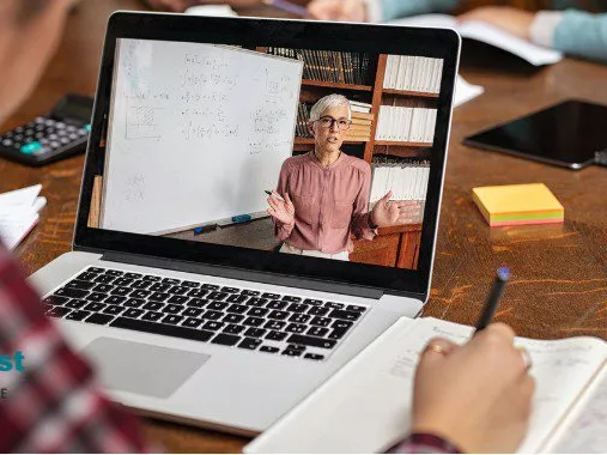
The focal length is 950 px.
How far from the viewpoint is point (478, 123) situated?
4.75ft

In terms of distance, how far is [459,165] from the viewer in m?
1.29

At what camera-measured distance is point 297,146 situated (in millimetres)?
902

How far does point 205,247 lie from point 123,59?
0.71 feet

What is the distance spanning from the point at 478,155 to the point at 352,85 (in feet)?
1.56

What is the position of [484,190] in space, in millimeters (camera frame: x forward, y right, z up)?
(1152, 216, 44)

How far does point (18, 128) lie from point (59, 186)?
205 mm

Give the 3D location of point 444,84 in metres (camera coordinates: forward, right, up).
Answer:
(0.90, 0.13, 0.13)

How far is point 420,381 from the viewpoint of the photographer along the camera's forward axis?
24.9 inches

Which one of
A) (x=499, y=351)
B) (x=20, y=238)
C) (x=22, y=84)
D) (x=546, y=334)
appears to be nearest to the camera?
(x=22, y=84)

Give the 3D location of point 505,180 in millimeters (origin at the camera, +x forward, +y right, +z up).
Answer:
(1232, 258, 60)

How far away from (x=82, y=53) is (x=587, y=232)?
113 centimetres

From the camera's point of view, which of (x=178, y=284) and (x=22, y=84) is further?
(x=178, y=284)

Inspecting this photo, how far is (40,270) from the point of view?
3.10 ft

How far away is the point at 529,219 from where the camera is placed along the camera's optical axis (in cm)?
110

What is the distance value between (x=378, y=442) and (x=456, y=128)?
0.86m

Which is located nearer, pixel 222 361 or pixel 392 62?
pixel 222 361

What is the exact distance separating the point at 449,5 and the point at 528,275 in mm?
1244

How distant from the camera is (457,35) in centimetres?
89

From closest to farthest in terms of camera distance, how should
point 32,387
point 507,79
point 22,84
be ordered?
point 32,387 < point 22,84 < point 507,79

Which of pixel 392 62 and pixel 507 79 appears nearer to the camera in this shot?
pixel 392 62

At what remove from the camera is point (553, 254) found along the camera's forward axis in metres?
1.02

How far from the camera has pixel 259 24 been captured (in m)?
0.95
